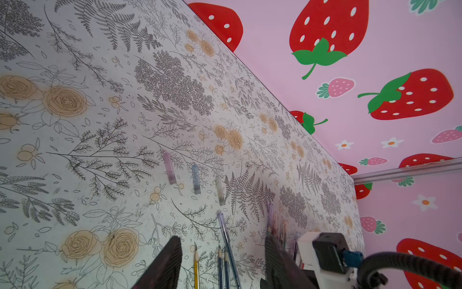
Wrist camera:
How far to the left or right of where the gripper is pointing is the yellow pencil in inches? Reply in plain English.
For the yellow pencil: 1.7 inches left.
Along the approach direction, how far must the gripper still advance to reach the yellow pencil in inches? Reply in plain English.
3.4 inches forward.
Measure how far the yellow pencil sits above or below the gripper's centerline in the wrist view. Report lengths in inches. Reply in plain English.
It's 5.9 inches down.
